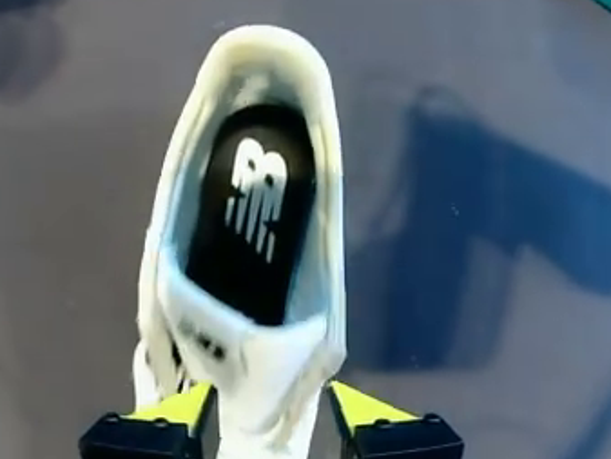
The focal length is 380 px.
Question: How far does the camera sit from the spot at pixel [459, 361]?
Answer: 0.254 m

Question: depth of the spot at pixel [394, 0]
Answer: 0.248 m

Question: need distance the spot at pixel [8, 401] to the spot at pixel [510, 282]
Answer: 0.394 m

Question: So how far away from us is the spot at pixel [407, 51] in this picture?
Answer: 0.248 m

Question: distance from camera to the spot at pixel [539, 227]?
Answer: 0.266 m

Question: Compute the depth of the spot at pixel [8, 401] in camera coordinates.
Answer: 0.200 m

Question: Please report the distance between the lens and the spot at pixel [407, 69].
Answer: 0.248 m

